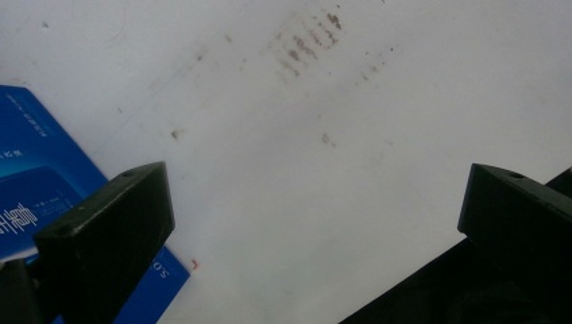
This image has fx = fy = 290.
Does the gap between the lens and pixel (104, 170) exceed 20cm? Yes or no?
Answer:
yes
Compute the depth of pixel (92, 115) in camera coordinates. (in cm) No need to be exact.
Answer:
28cm
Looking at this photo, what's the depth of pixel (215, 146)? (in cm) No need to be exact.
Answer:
28cm
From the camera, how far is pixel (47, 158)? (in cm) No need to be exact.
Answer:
25cm
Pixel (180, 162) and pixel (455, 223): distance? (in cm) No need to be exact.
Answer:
27cm
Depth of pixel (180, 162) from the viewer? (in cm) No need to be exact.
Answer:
29cm
